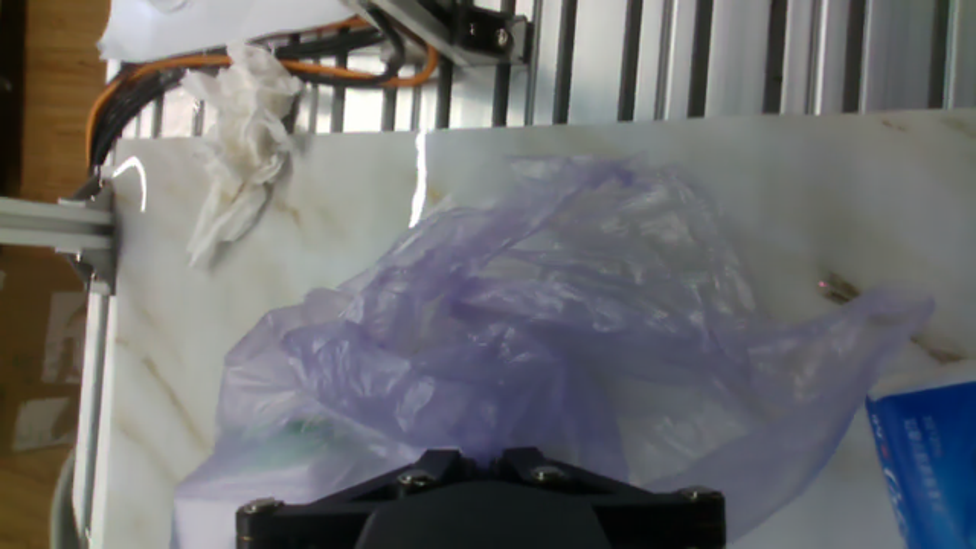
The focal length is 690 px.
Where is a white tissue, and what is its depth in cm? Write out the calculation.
Location: (252, 90)
Edges: (240, 43), (245, 230)
Apparent size = sqrt((245 - 240)^2 + (230 - 43)^2) = 187 px
Actual size ≈ 12.9 cm
Distance from the camera = focal length * actual size / apparent size = 690 * 12.9 / 187 = 47.6 cm
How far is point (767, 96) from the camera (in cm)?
37.9
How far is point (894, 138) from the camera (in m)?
0.36
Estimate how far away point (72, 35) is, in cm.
169.9
